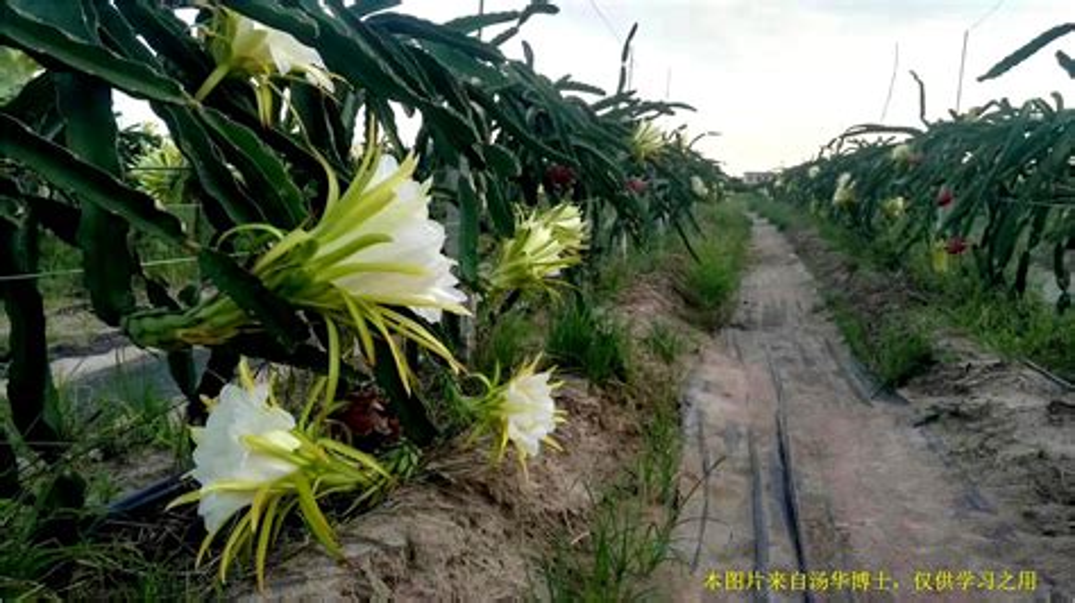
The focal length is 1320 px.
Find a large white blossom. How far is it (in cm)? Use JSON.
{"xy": [398, 245], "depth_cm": 128.3}
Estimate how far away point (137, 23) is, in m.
1.411
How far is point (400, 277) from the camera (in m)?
1.286
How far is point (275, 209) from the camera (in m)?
1.364
